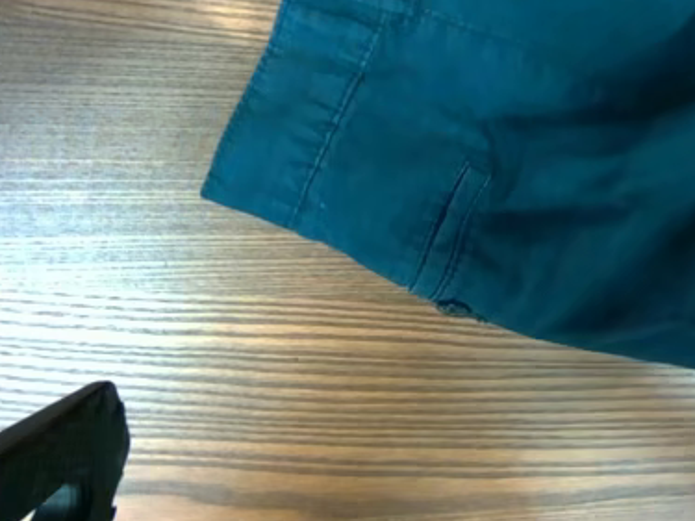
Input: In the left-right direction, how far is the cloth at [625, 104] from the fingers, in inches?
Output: Around 3.9 inches right.
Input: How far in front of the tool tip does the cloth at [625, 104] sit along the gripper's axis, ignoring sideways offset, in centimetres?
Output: Close to 20.6 centimetres.
